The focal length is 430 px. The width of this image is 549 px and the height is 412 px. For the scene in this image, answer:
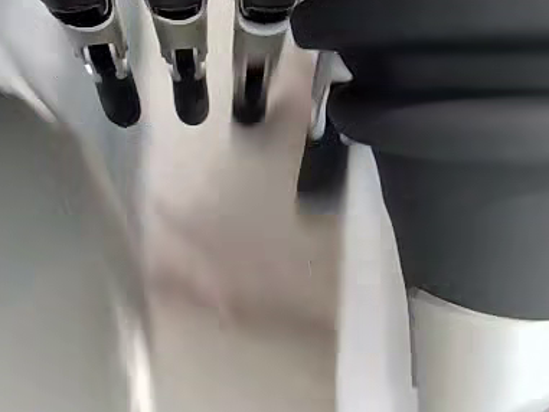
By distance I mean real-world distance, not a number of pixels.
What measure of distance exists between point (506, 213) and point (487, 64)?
0.072ft

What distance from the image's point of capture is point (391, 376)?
6.86 inches

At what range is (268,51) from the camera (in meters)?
0.154

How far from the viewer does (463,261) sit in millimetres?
74

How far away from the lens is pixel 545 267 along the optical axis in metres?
0.069

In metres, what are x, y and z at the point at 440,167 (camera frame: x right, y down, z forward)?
(0.024, -0.006, 0.068)

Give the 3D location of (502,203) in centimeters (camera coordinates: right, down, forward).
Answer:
(3.2, 0.0, 6.6)

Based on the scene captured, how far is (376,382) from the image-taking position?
17.7 centimetres

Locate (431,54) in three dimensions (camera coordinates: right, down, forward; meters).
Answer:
(0.021, -0.020, 0.061)

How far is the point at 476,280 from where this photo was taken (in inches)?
2.94

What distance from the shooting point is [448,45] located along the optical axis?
0.191 feet

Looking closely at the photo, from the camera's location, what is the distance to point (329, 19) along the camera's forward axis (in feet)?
0.219

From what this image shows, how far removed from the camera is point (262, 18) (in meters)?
0.134
